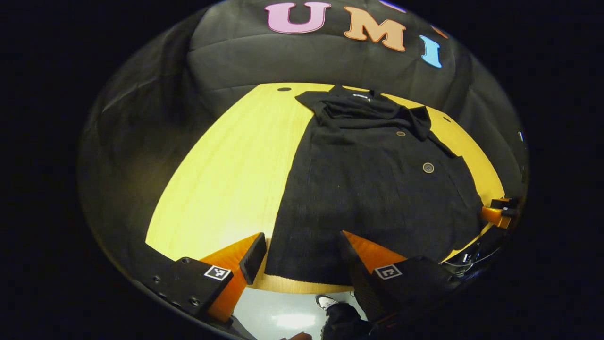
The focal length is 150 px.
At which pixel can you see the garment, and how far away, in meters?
(373,189), 0.177 meters

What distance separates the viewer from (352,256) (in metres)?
0.090

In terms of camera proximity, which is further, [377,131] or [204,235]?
[377,131]

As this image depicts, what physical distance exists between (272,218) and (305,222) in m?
0.038

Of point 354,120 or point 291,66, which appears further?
point 291,66

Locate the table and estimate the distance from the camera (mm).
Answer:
(226,174), 199 mm

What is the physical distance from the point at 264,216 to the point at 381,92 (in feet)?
2.729

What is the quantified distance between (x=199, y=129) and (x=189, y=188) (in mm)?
652

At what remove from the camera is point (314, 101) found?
1.142 feet

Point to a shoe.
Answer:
[326, 301]

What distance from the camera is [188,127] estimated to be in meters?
0.553

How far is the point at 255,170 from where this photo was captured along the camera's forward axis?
0.677 ft

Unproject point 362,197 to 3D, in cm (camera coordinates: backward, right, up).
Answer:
(-17.0, 7.4, -3.6)

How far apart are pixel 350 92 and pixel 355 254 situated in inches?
21.13

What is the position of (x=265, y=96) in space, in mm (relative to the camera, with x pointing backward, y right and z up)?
(-428, -118, 281)

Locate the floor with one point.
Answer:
[283,317]

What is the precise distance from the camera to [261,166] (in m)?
0.211

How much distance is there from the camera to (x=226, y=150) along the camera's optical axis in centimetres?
23.4

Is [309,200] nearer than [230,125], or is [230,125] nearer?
[309,200]

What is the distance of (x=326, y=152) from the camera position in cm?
22.5

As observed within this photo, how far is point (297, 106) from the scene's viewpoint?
1.179ft
